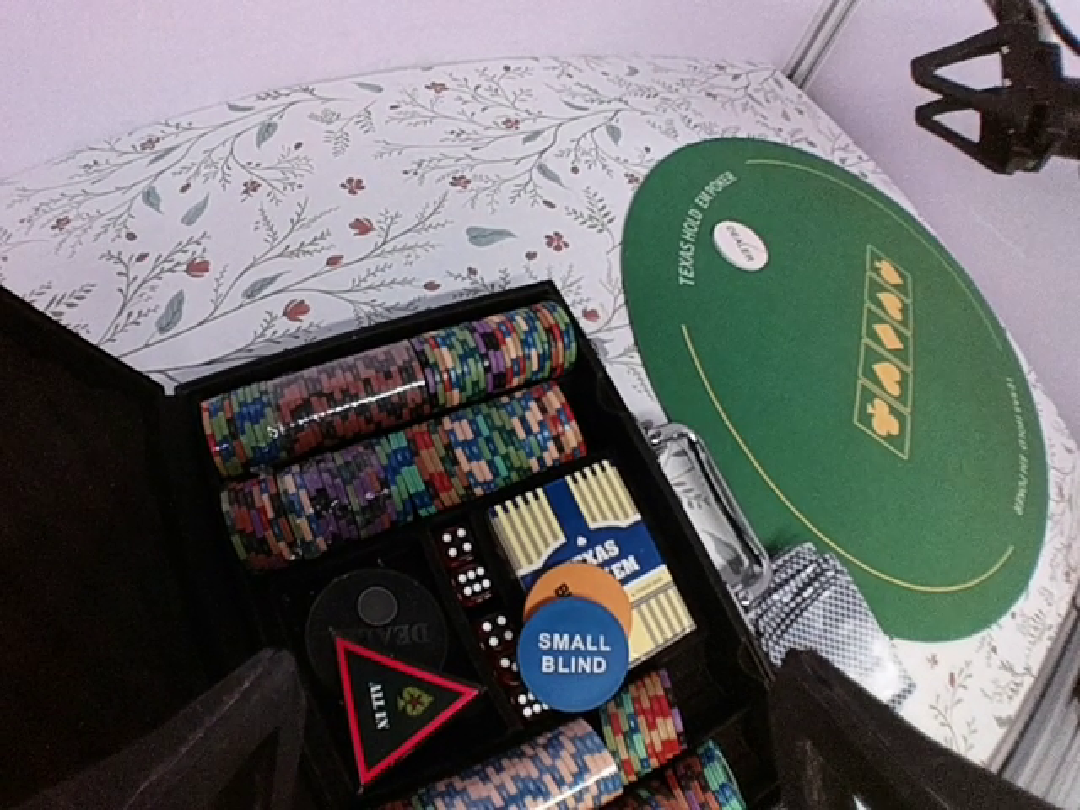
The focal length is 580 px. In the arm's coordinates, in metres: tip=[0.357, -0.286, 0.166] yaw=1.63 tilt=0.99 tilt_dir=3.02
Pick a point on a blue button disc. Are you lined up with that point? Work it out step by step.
Blue button disc: pixel (571, 645)
Spot straight below the gripper: (452, 692)
Offset right in the picture ≈ 0.047 m
Offset up in the picture ≈ 0.020 m
Picture right, in the arm's axes = (cos(yaw), sin(yaw)) = (cos(1.63), sin(1.63)) = (-0.059, 0.998)
Picture up, in the arm's axes = (-sin(yaw), cos(yaw)) = (-0.998, -0.059)
Move = offset right · picture right + offset up · picture up = 0.047 · (-0.059, 0.998) + 0.020 · (-0.998, -0.059) = (-0.023, 0.046) m
Goal = tip + move = (0.357, -0.286) + (-0.023, 0.046) = (0.334, -0.240) m
Distance to move = √((-0.023)² + 0.046²) = 0.051 m
Lined up (within 0.02 m)? 0.051 ≥ 0.02, so no
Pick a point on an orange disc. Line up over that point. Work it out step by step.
Orange disc: pixel (583, 581)
Spot straight below the gripper: (452, 692)
Offset right in the picture ≈ 0.054 m
Offset up in the picture ≈ 0.048 m
Picture right, in the arm's axes = (cos(yaw), sin(yaw)) = (cos(1.63), sin(1.63)) = (-0.059, 0.998)
Picture up, in the arm's axes = (-sin(yaw), cos(yaw)) = (-0.998, -0.059)
Move = offset right · picture right + offset up · picture up = 0.054 · (-0.059, 0.998) + 0.048 · (-0.998, -0.059) = (-0.051, 0.051) m
Goal = tip + move = (0.357, -0.286) + (-0.051, 0.051) = (0.306, -0.235) m
Distance to move = √((-0.051)² + 0.051²) = 0.072 m
Already lined up (within 0.02 m)? 0.072 ≥ 0.02, so no
